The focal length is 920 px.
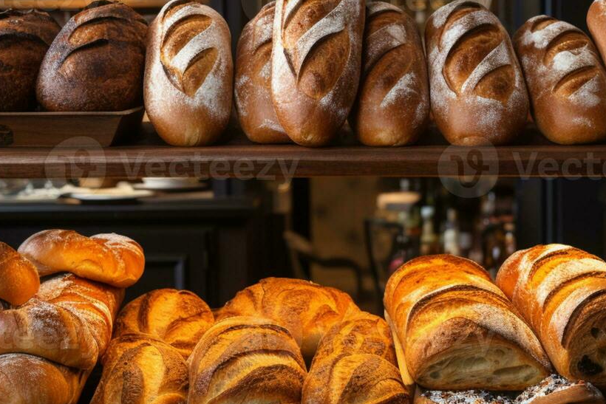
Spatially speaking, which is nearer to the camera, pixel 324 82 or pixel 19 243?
pixel 324 82

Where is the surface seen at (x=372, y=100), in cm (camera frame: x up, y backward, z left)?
(14, -127, -10)

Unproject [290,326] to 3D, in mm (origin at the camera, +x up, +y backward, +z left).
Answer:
(-205, -1513, 20)

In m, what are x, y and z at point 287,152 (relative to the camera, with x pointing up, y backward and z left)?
(0.07, -1.25, 0.02)

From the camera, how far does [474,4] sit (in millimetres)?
1414

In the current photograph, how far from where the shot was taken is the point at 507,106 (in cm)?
126

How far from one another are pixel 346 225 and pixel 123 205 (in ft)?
7.74

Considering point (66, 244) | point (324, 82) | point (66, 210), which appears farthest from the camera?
point (66, 210)

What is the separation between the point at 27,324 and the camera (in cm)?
127

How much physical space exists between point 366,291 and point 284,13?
4.16 meters

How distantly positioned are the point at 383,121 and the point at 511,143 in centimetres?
18

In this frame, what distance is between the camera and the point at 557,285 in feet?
4.45

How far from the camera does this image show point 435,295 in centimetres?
138

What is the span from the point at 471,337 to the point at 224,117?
1.53ft

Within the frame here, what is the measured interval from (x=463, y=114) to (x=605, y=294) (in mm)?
318

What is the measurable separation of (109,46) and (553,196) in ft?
7.95

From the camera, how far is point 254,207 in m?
3.32

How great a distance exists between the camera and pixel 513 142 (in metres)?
1.29

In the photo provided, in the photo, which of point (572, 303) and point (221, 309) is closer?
point (572, 303)

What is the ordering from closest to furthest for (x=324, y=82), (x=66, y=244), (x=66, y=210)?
(x=324, y=82)
(x=66, y=244)
(x=66, y=210)

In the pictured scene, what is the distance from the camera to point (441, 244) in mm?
4045

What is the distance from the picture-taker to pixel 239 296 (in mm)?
1612

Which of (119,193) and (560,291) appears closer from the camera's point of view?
(560,291)
